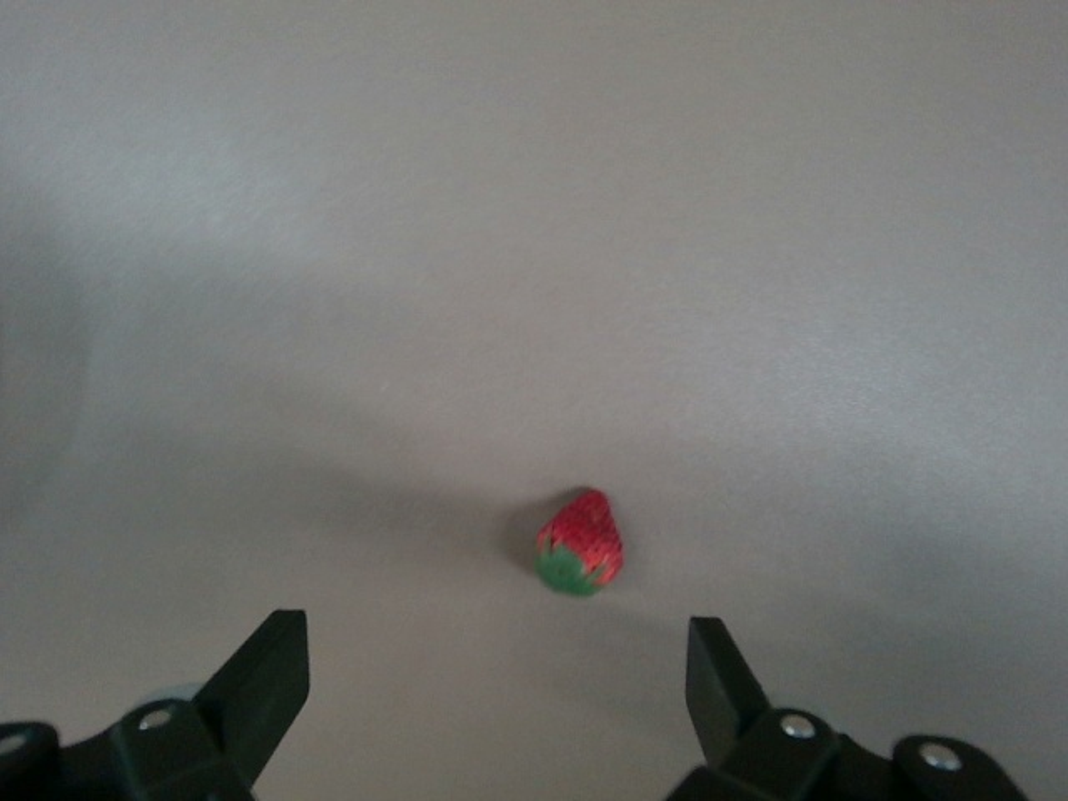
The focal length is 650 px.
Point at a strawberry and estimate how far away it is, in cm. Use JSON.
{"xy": [578, 543], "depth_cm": 21.7}
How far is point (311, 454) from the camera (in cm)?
24.0
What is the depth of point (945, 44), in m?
0.23
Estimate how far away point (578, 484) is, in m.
0.24
